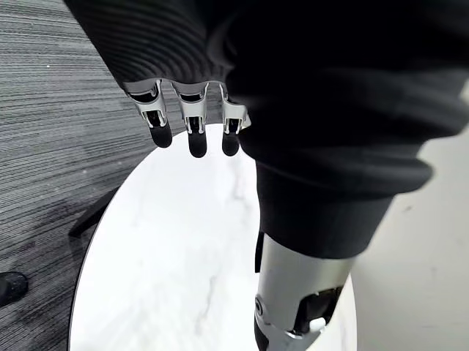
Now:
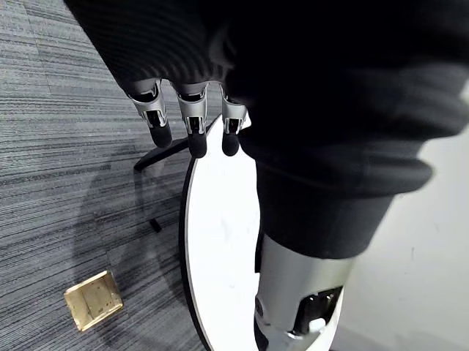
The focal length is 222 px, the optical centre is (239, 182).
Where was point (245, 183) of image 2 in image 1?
[182, 259]
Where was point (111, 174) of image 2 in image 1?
[36, 252]
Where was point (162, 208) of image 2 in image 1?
hidden
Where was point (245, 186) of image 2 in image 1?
[183, 264]
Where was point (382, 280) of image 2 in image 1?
[405, 306]
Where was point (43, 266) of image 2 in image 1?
out of view
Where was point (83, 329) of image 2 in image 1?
out of view
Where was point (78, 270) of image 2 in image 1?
out of view
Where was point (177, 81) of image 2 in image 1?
on the gripper
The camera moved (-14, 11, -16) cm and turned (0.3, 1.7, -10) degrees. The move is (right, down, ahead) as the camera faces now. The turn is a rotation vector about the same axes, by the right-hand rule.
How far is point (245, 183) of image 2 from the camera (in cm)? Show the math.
Match in image 1: (182, 259)
Lens distortion: small
Corrected for the turn = (182, 259) rotated by (-0.3, -1.7, 10) degrees = (162, 249)
Shift in x = 162 - 245 = -83 px
Pixels from centre = 162 - 239 = -77 px
Depth = (focal length · move right - pixels from centre · move ahead) / shift = (222 · (-14) - (-77) · (-16)) / (-83) = (-3108 - 1232) / (-83) = -4340 / (-83) = 52.3 cm
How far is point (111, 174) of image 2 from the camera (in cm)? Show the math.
Match in image 1: (36, 252)
Lens distortion: small
Corrected for the turn = (36, 252) rotated by (-0.3, -1.7, 10) degrees = (14, 217)
Shift in x = 14 - 111 = -97 px
Pixels from centre = 14 - 239 = -225 px
Depth = (focal length · move right - pixels from centre · move ahead) / shift = (222 · (-14) - (-225) · (-16)) / (-97) = (-3108 - 3600) / (-97) = -6708 / (-97) = 69.2 cm
